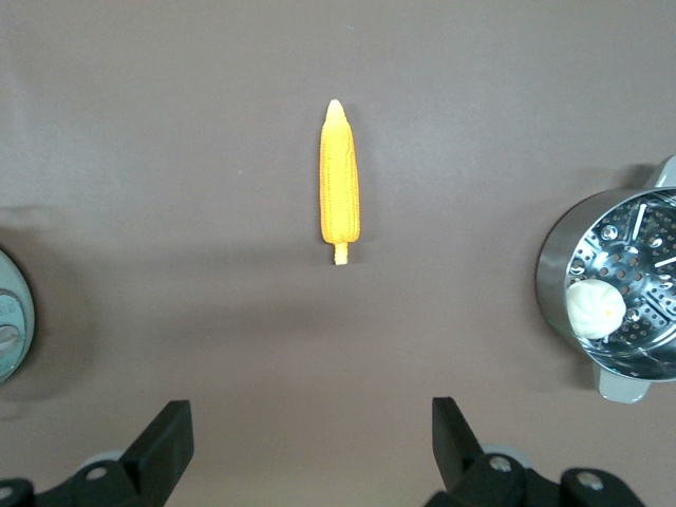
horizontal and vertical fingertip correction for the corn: 1 cm to the right; 11 cm up
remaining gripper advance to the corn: 36 cm
